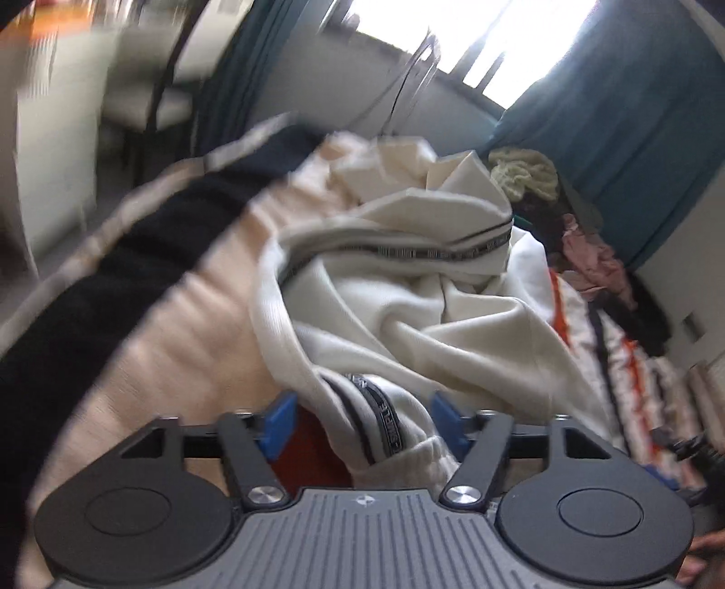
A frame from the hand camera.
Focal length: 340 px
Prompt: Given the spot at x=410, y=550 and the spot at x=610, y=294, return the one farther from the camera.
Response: the spot at x=610, y=294

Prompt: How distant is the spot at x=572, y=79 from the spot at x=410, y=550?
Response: 182.9 centimeters

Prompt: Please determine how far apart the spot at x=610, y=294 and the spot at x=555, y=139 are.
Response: 80.4 centimeters

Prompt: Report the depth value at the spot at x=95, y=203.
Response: 98.0 centimeters

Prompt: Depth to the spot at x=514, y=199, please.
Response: 123.2 centimeters

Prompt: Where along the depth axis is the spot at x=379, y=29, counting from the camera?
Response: 120.9 centimeters

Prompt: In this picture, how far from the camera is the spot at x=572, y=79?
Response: 106.2 centimeters

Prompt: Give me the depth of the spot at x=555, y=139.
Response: 128.4 centimeters

